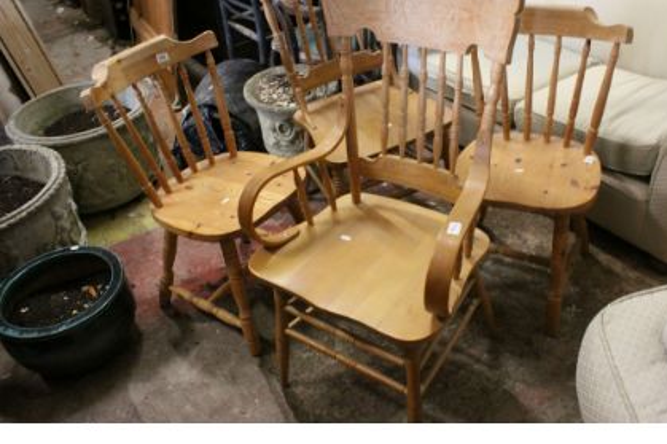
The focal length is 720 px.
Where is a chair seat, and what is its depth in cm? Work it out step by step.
Position in the image: (366, 264)
Opposite edges: (249, 261), (471, 268)
Size in pixels = √((471 - 249)² + (268 - 261)²) = 222 px
Physical size ≈ 51.0 cm
Distance = focal length · physical size / size in pixels = 720 · 51.0 / 222 = 165.4 cm
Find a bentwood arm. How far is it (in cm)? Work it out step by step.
Position in the image: (460, 222)
Opposite edges: (433, 312), (492, 85)
Size in pixels = √((492 - 433)² + (312 - 85)²) = 235 px
Physical size ≈ 45.9 cm
Distance = focal length · physical size / size in pixels = 720 · 45.9 / 235 = 140.6 cm
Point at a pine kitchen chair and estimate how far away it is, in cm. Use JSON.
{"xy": [389, 233], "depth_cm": 174.0}
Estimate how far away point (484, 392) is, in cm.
183.9
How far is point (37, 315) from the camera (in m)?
1.90
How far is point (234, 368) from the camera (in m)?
1.95
